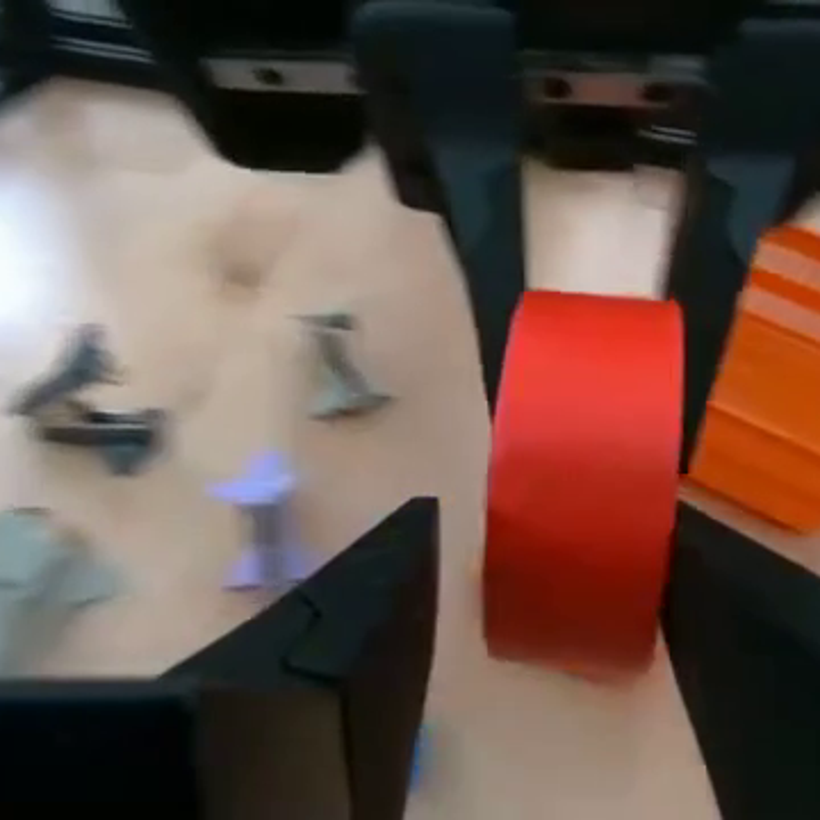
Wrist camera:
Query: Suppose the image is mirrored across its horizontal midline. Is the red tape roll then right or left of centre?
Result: right
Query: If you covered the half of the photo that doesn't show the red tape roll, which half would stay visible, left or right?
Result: right
